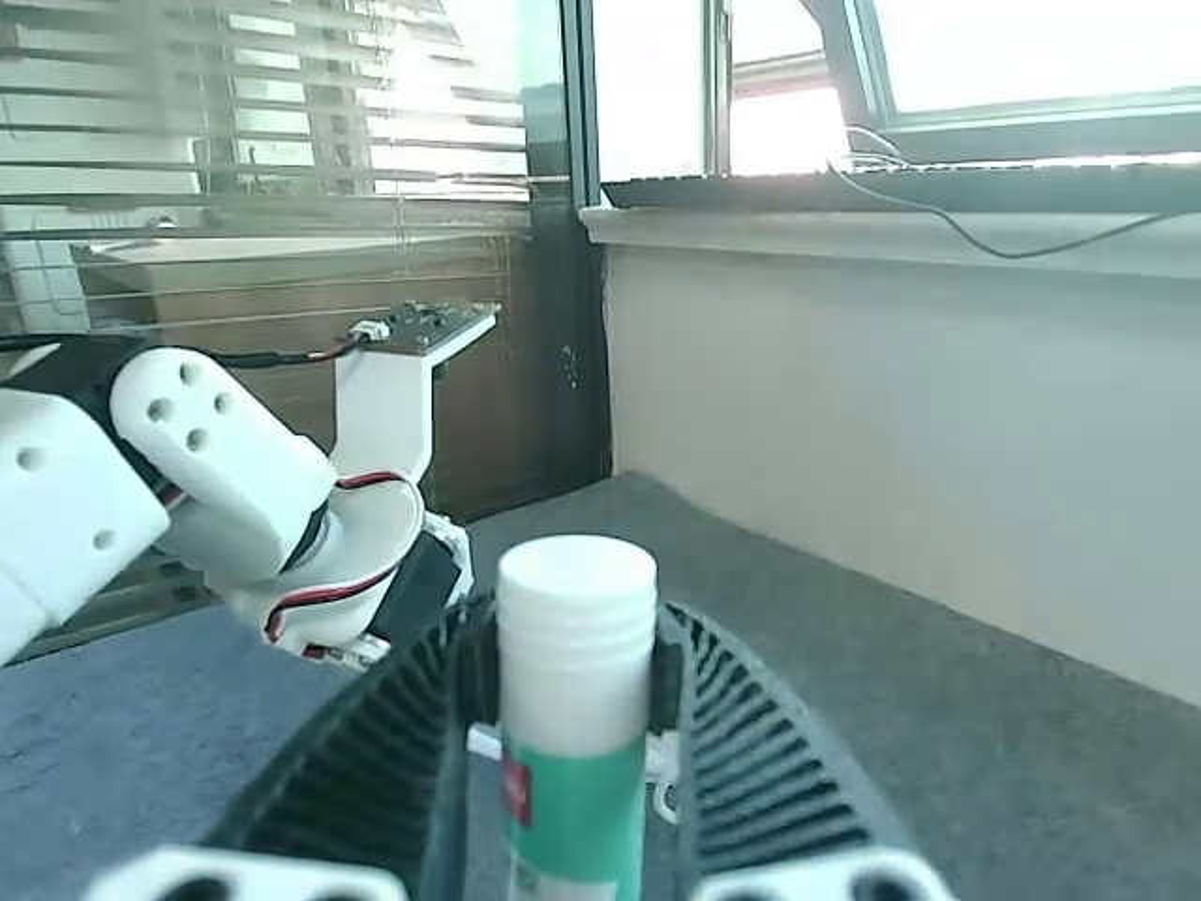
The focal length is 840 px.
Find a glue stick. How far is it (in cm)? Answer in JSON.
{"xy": [573, 592], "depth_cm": 11.1}
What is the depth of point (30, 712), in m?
0.525
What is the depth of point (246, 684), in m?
0.559
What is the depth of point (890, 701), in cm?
52.8
